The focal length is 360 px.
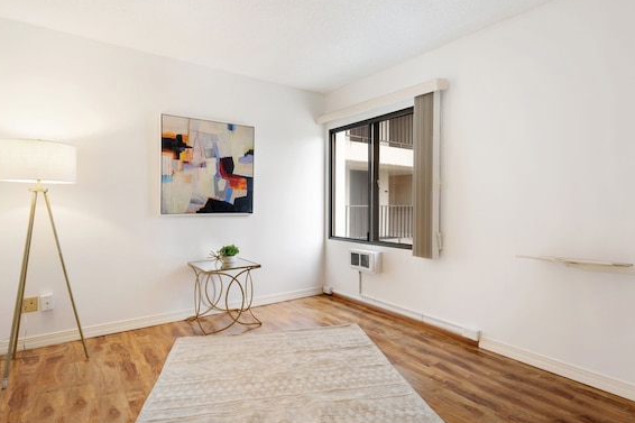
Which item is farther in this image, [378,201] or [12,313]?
[378,201]

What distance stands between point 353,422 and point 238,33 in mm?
2977

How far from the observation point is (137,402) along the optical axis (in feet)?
7.02

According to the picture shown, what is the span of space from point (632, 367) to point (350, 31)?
3.06 m

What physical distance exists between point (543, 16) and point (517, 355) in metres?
2.52

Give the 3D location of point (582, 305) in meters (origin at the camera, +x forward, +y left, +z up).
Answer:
(2.45, -1.79, -0.63)

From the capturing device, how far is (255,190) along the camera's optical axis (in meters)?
4.11

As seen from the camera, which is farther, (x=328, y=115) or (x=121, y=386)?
(x=328, y=115)

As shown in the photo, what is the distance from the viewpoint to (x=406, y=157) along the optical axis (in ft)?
12.8

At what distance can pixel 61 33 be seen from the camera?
2.99 meters

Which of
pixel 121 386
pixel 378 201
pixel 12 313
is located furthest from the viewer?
pixel 378 201

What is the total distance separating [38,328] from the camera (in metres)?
2.94

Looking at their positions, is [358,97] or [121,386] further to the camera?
[358,97]

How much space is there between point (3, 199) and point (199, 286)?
1.77 metres

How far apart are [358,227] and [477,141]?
1871mm

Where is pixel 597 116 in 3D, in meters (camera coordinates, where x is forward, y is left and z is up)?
(2.36, -1.84, 0.63)

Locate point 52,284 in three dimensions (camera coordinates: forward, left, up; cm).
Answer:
(300, 222, -61)

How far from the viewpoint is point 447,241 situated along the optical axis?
10.8 feet

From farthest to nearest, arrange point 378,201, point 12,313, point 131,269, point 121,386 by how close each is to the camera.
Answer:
point 378,201 > point 131,269 > point 12,313 > point 121,386

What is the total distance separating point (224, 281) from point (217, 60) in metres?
2.30

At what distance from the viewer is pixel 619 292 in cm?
229

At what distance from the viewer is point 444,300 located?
3.31 meters

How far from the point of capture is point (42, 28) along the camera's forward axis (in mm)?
2905
